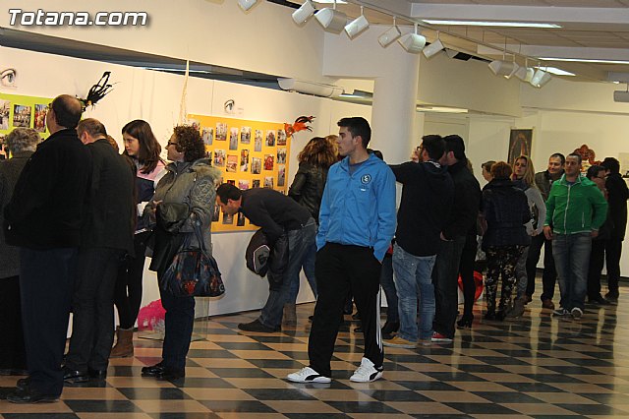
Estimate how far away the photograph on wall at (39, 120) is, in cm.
749.2
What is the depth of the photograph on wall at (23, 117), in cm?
733.2
